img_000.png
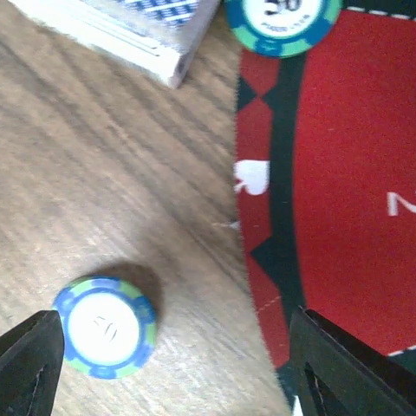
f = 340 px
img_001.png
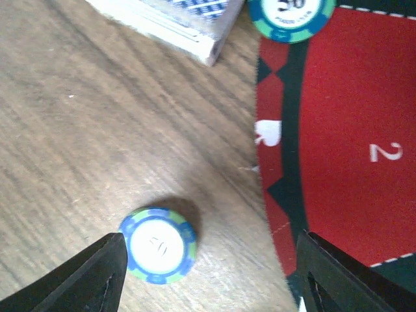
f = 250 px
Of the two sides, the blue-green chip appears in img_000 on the right.
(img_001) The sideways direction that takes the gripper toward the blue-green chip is right.
